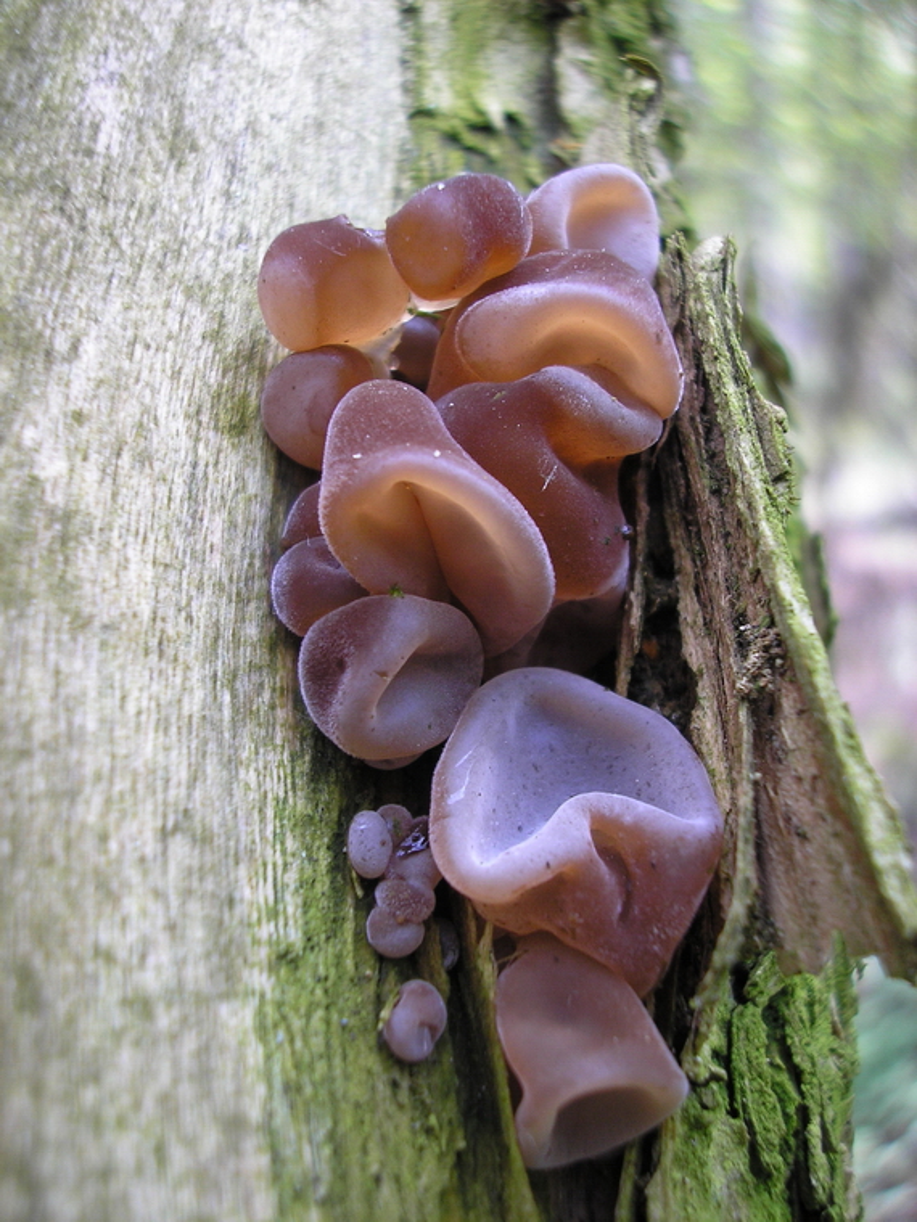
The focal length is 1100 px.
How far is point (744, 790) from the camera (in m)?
0.13
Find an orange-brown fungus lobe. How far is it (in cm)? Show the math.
Pixel: (328, 287)
Endpoints: (258, 283), (406, 288)
Span in pixels = sqrt((406 - 258)**2 + (288 - 283)**2) = 148 px
Actual span ~ 2.0 cm
Depth = focal length * actual span / span in pixels = 1100 * 2.0 / 148 = 14.9 cm
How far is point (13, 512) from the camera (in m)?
0.12
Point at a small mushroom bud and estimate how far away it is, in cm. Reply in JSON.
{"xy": [415, 1021], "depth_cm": 12.1}
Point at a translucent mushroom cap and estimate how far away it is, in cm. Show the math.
Pixel: (575, 819)
Endpoints: (468, 703), (681, 938)
Span in pixels = sqrt((681 - 468)**2 + (938 - 703)**2) = 317 px
Actual span ~ 3.6 cm
Depth = focal length * actual span / span in pixels = 1100 * 3.6 / 317 = 12.5 cm
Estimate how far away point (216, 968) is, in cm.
11.5
